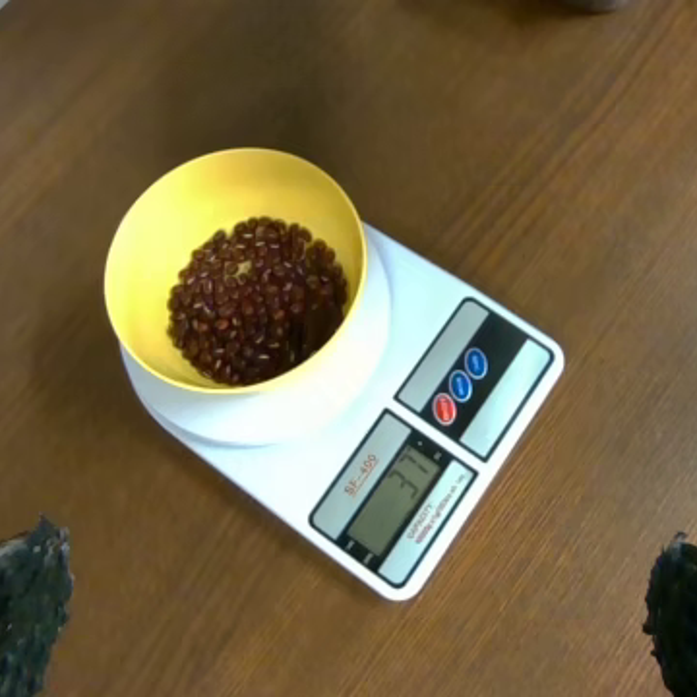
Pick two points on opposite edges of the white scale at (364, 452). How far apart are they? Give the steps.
Real size ≈ 15.0 cm
Edge pixels: (255, 496), (415, 256)
Size in pixels = sqrt((415 - 255)^2 + (496 - 256)^2) = 288 px
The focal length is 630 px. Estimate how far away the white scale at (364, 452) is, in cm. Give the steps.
Distance from the camera = focal length * real size / size in pixels = 630 * 15.0 / 288 = 32.8 cm
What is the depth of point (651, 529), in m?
0.307
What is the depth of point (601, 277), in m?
0.351
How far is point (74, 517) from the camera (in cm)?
33.6
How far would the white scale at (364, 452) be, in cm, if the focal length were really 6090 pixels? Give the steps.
Distance from the camera = focal length * real size / size in pixels = 6090 * 15.0 / 288 = 317.2 cm
